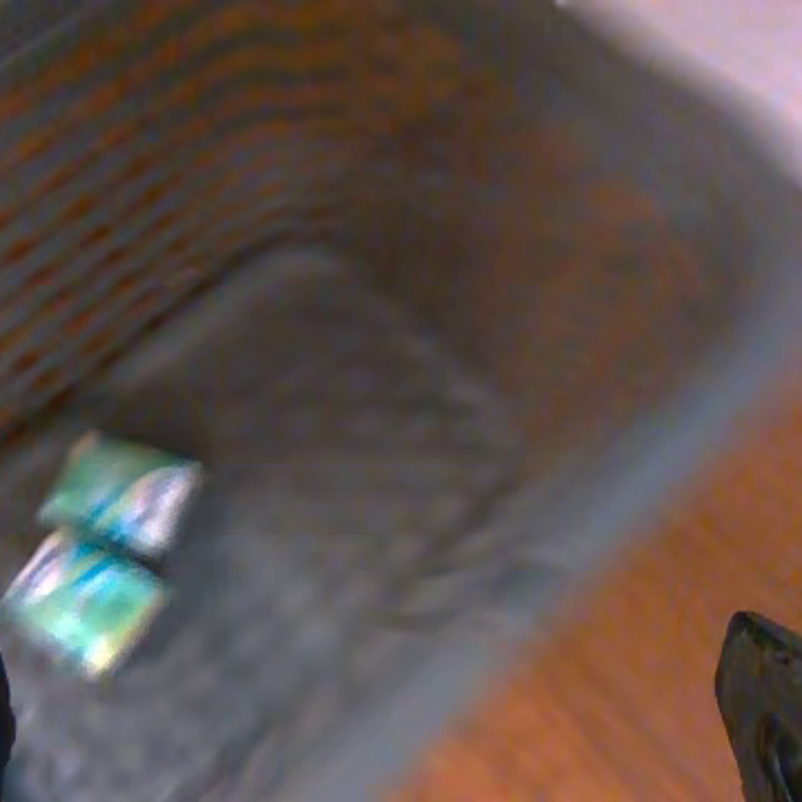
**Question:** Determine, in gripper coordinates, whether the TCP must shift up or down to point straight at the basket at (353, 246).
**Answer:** down

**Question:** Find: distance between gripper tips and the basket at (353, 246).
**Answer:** 426 mm

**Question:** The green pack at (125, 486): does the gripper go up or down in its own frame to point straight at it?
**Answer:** down

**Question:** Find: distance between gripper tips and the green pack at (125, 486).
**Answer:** 363 mm

